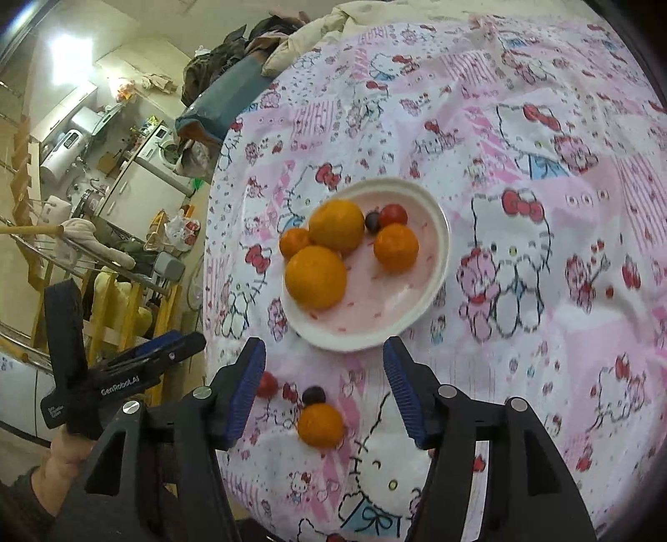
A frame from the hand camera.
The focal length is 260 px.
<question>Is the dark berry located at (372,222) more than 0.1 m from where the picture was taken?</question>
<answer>yes</answer>
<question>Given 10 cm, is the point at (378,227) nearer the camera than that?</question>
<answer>no</answer>
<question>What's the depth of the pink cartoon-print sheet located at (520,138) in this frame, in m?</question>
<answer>0.196 m</answer>
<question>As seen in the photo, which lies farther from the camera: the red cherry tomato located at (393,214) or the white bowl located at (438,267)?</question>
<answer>the red cherry tomato</answer>
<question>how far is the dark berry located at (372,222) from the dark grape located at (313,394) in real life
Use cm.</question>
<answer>18.9 cm</answer>
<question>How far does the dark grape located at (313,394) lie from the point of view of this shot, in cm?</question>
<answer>23.2 cm</answer>
